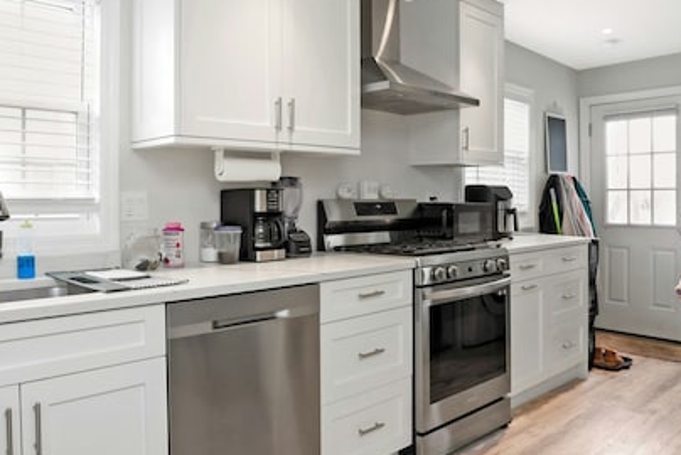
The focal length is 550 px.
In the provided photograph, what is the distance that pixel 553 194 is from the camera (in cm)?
511

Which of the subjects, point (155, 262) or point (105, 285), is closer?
point (105, 285)

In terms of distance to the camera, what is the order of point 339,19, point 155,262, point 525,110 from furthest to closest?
point 525,110 > point 339,19 > point 155,262

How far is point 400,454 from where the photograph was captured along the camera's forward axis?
2666 millimetres

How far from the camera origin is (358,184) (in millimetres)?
3401

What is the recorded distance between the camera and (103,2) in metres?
2.24

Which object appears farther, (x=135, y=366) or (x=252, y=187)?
(x=252, y=187)

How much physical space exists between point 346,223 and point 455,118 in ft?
3.57

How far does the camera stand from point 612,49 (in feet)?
16.5

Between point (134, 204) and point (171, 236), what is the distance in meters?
0.21

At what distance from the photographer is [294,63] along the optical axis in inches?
99.5

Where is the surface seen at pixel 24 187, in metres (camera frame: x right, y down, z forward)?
(-1.25, -0.16, 2.08)

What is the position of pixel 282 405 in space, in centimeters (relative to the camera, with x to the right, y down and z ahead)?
(-22, 67, 206)

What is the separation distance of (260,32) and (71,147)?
0.94m

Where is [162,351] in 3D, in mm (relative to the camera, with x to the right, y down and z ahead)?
(-567, 394, 1713)

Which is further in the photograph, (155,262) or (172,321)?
(155,262)

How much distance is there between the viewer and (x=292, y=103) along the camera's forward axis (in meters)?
2.52

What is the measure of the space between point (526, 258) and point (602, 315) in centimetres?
275

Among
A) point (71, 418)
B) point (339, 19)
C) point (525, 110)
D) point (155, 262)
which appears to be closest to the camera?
point (71, 418)

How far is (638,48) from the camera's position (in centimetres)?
501

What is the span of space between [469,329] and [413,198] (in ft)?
4.04

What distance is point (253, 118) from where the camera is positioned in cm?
237

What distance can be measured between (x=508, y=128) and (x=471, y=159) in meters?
1.29
